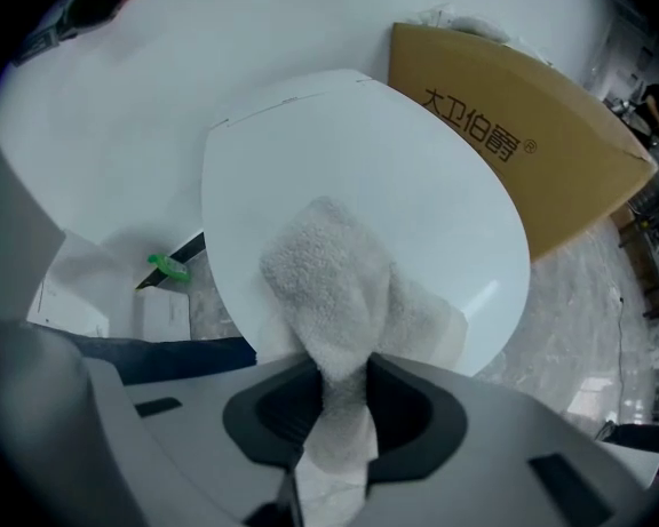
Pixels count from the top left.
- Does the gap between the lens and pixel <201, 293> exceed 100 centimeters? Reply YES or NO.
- NO
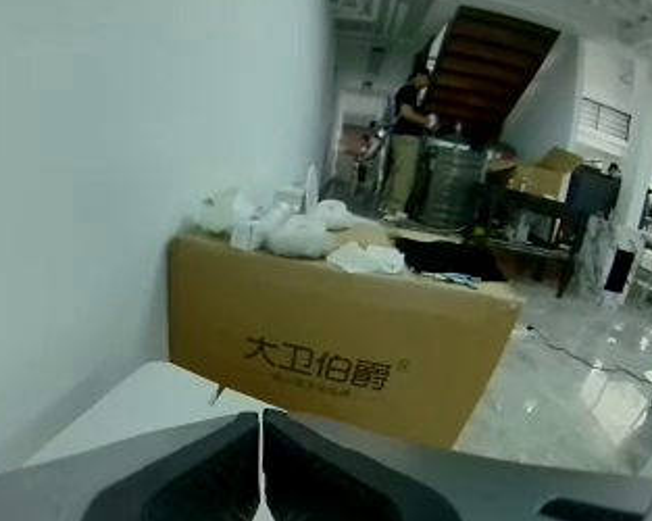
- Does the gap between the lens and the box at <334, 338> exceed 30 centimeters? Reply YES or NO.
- YES
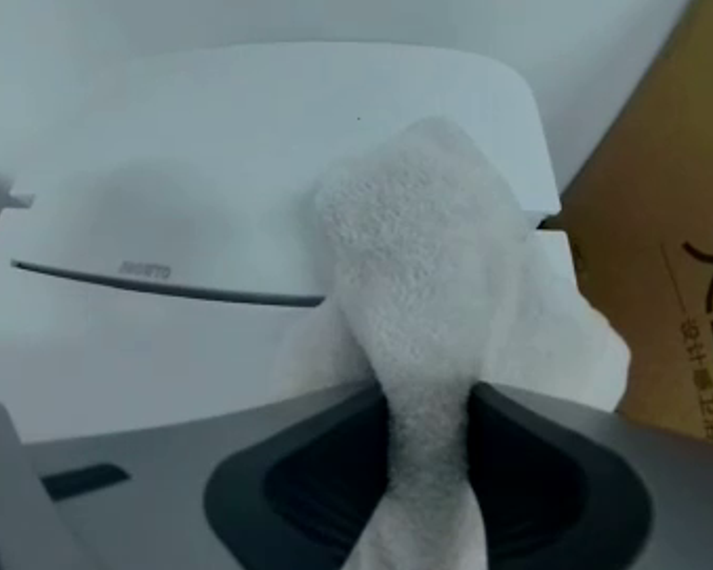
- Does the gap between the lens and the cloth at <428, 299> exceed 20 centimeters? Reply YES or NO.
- NO
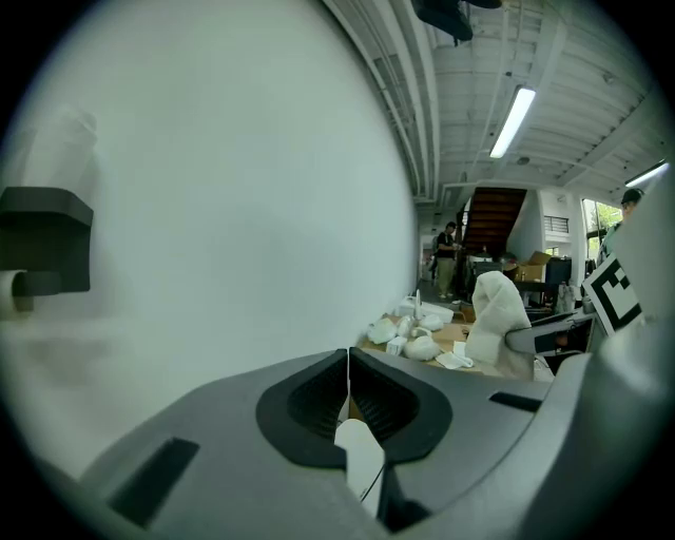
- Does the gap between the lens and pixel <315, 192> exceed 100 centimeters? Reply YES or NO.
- NO
